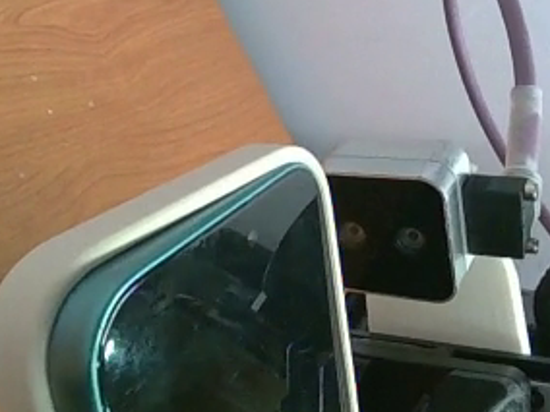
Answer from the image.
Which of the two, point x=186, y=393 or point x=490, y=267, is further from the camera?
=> Point x=490, y=267.
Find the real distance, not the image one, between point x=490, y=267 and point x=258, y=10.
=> 60.3 cm.
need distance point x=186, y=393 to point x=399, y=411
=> 11.9 cm.
